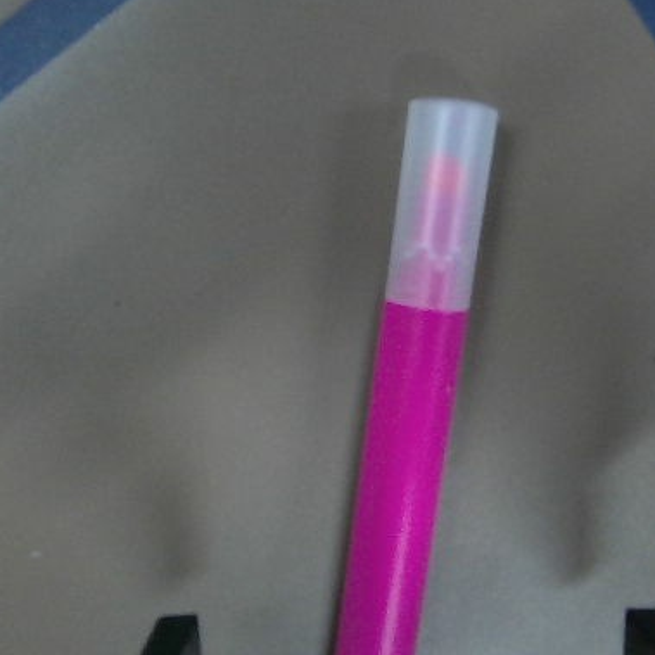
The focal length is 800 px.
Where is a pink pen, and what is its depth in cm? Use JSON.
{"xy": [451, 133], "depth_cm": 13.8}
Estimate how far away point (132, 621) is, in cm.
16.3
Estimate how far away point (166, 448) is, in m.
0.16
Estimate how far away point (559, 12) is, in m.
0.14
